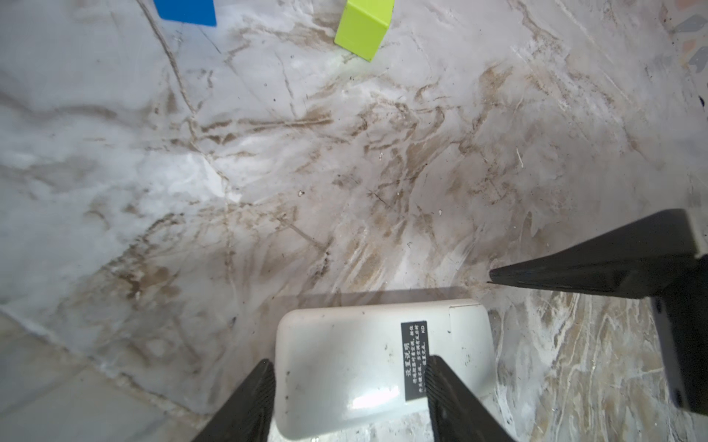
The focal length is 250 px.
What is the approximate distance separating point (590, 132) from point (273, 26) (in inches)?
13.39

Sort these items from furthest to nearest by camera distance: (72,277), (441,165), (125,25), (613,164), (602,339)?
(613,164)
(602,339)
(441,165)
(125,25)
(72,277)

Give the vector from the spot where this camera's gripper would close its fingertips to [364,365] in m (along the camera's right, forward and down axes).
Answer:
(0.009, 0.034, 0.014)

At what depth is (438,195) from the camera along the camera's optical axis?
0.615 ft

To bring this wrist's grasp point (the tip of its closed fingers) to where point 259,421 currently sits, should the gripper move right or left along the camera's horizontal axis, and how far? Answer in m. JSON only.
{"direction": "left", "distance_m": 0.027}

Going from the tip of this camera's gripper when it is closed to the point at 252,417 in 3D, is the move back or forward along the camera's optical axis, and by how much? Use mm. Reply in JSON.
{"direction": "back", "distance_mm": 21}

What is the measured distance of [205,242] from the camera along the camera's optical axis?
0.425ft

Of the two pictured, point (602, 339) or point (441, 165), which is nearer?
point (441, 165)

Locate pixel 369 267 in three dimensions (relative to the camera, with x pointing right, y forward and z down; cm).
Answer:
(1.3, 15.8, 2.1)

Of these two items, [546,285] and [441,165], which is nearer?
[546,285]

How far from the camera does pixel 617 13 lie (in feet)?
1.17

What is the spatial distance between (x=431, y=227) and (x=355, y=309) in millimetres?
84

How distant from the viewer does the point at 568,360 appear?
202mm

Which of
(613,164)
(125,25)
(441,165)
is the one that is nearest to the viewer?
(125,25)

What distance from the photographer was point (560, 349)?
0.20m

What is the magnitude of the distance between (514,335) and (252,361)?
185mm

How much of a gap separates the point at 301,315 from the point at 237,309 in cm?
3.4

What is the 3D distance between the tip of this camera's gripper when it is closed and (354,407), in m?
0.04

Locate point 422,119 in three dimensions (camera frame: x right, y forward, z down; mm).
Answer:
(59, 196, -82)

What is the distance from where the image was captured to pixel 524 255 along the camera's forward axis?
0.680 ft

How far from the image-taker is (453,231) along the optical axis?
18.6 centimetres

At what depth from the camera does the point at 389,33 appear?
20.0cm

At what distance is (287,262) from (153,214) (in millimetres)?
70

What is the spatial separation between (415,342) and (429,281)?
45 mm

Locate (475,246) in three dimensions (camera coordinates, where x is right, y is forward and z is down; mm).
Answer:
(98, 191, 11)

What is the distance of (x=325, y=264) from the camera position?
0.15m
